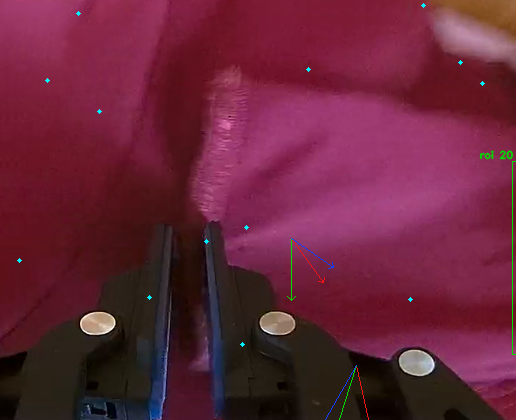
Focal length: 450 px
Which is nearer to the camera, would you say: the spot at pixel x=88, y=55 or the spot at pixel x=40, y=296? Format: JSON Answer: {"value": "spot at pixel x=40, y=296"}
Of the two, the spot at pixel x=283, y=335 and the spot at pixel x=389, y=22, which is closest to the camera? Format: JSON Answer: {"value": "spot at pixel x=283, y=335"}
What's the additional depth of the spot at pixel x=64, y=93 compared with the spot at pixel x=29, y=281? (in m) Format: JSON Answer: {"value_m": 0.026}
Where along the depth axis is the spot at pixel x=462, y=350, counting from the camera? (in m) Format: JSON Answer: {"value_m": 0.161}
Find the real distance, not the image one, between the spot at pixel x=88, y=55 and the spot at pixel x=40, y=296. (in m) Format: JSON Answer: {"value_m": 0.101}
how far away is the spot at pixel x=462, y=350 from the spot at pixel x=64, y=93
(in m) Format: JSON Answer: {"value_m": 0.190}
